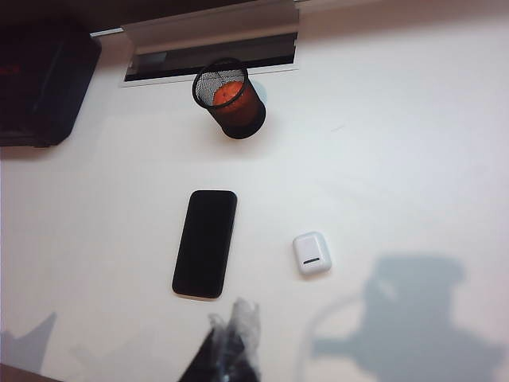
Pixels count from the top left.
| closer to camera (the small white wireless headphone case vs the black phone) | small white wireless headphone case |
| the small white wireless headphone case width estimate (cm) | 4.3 |
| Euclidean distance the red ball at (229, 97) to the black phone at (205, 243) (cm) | 22.6 |
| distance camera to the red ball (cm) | 55.7 |
